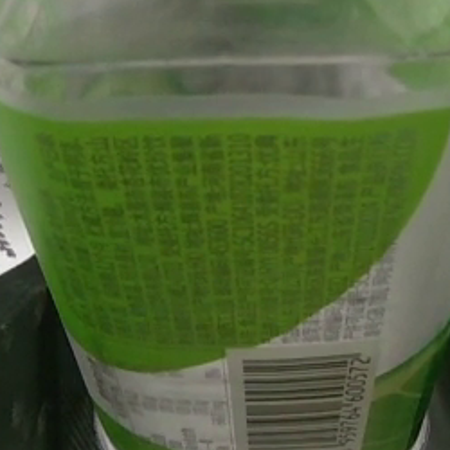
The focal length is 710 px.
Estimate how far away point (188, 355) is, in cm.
8.6
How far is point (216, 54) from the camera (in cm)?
6.2
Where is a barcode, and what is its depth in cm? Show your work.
Location: (299, 404)
Edges: (234, 407), (369, 402)
Size in pixels = sqrt((369 - 234)^2 + (407 - 402)^2) = 135 px
True size: about 1.8 cm
Depth = focal length * true size / size in pixels = 710 * 1.8 / 135 = 9.5 cm
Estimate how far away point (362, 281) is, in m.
0.078
